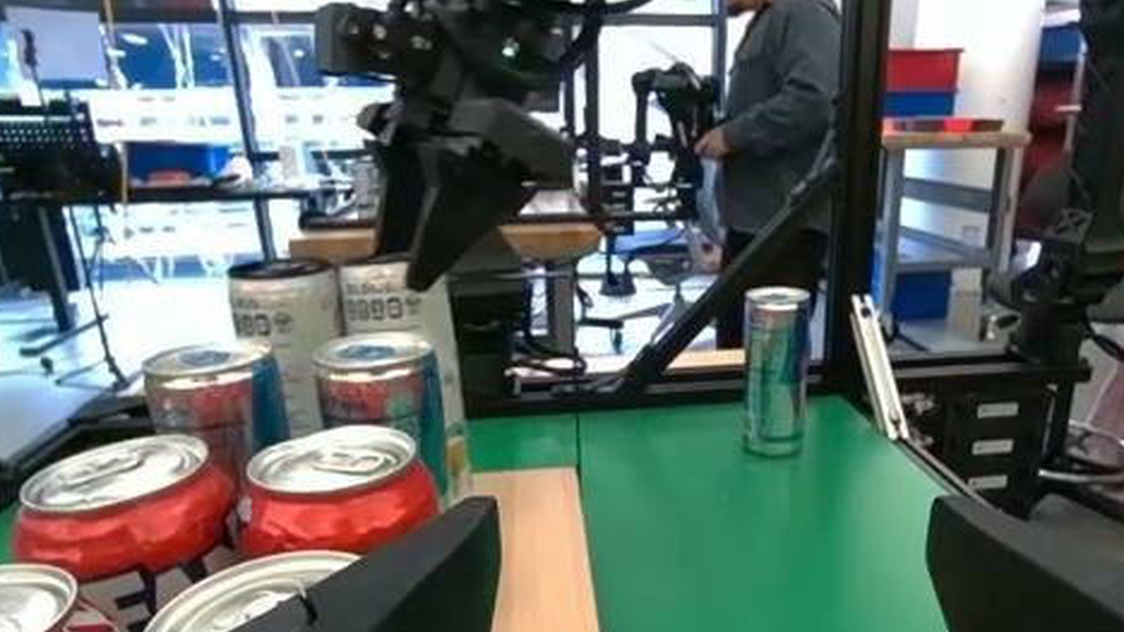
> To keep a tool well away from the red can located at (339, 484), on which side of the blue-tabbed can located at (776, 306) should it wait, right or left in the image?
Right.
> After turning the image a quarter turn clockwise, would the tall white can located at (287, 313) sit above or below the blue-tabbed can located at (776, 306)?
Above.
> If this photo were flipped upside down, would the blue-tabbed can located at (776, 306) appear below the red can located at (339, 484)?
Yes.
